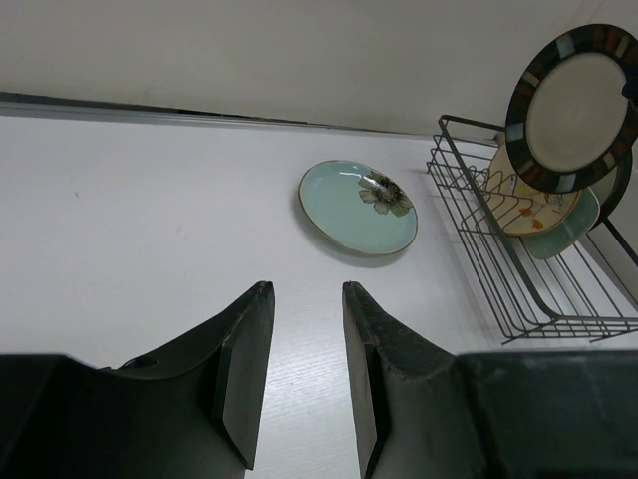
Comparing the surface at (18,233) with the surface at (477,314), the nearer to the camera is the surface at (18,233).
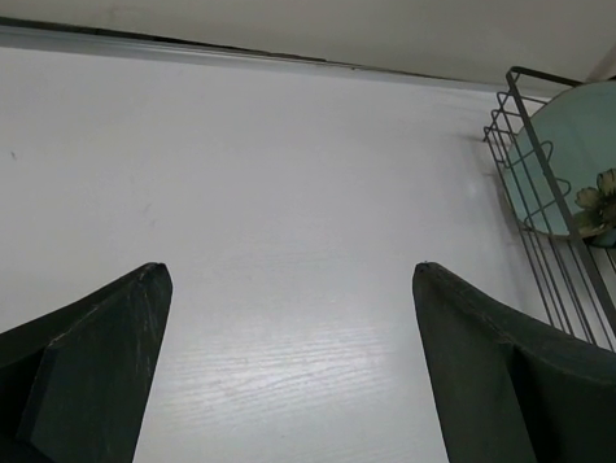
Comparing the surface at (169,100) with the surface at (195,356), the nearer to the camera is the surface at (195,356).
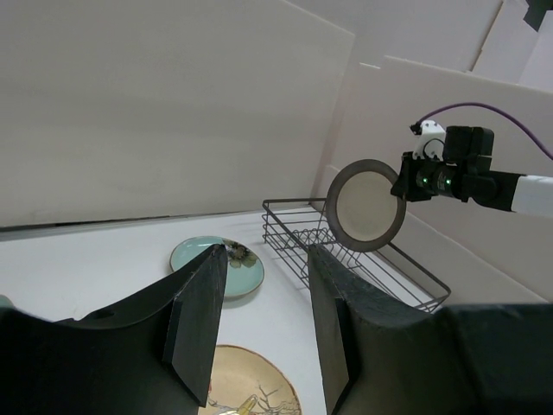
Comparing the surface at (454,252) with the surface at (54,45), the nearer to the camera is the surface at (54,45).
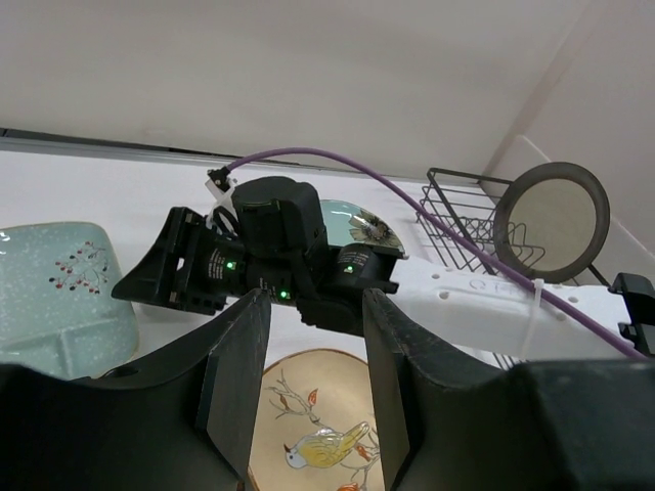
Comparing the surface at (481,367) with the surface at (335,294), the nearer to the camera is the surface at (481,367).
